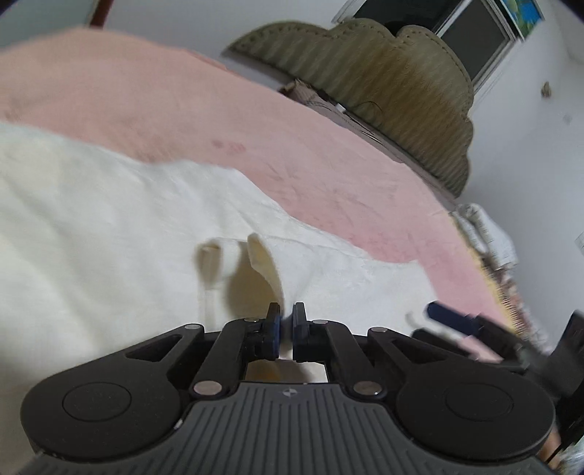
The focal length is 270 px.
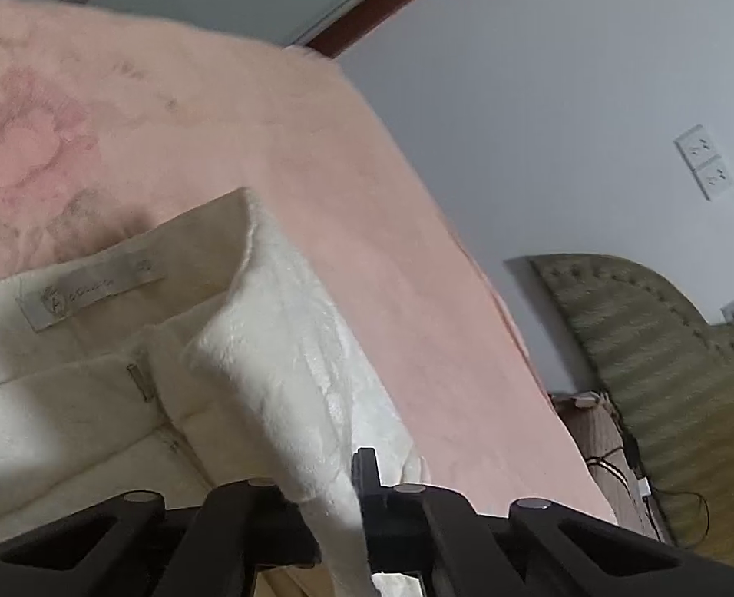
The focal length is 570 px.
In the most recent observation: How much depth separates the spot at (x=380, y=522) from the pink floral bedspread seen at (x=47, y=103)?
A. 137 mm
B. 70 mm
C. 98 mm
C. 98 mm
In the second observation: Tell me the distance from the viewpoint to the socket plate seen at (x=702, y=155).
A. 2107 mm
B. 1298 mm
B. 1298 mm
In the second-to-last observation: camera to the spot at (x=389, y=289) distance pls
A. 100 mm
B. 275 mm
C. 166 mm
B. 275 mm
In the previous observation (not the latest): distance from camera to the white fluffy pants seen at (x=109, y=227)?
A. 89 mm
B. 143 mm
B. 143 mm
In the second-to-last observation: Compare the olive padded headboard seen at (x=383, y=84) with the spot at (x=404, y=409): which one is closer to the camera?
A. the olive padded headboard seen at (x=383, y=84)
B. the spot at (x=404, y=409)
B. the spot at (x=404, y=409)
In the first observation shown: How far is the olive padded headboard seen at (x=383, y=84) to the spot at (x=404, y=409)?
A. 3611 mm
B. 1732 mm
B. 1732 mm
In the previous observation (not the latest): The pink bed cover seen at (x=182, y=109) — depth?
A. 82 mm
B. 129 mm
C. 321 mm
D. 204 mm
C. 321 mm
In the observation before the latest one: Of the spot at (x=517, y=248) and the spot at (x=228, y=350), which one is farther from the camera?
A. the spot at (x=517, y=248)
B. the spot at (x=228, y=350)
A. the spot at (x=517, y=248)
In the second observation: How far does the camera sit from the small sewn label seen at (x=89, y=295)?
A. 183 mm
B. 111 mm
A. 183 mm
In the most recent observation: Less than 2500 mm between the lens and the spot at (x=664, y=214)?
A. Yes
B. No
A. Yes
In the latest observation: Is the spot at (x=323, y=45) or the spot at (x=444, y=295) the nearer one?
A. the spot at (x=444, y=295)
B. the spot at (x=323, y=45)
A. the spot at (x=444, y=295)
